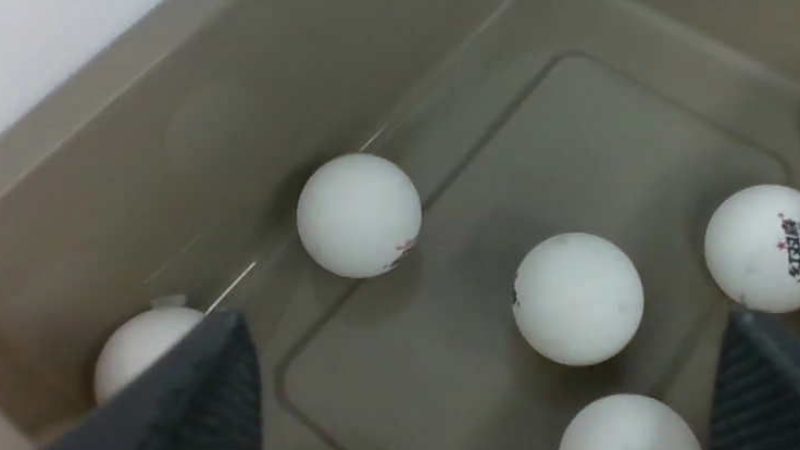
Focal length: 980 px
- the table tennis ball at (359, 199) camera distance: 30 centimetres
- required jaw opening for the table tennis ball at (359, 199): 4 centimetres
